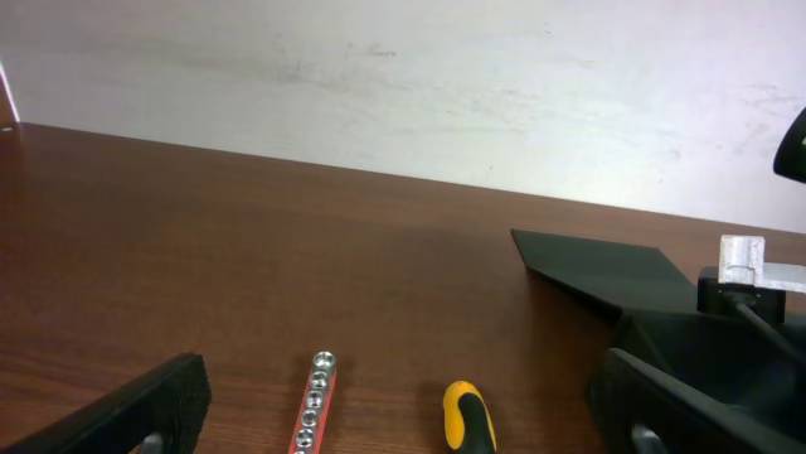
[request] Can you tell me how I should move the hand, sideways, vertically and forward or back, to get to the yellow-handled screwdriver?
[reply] right by 39 millimeters, down by 139 millimeters, forward by 96 millimeters
